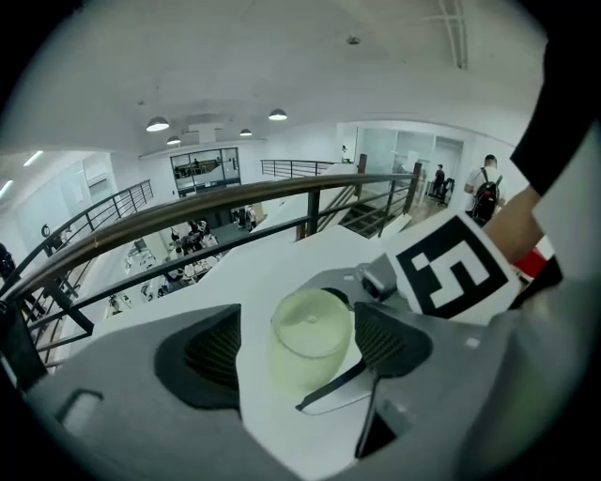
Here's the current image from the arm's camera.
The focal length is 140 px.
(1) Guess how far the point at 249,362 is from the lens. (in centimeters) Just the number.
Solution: 23.9
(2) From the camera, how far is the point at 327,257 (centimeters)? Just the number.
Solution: 54.6
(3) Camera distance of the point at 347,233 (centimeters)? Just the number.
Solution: 71.1
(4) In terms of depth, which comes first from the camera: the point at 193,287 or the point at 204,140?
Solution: point at 193,287
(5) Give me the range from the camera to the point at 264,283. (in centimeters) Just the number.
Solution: 43.2
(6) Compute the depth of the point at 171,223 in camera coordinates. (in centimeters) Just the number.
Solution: 38.6
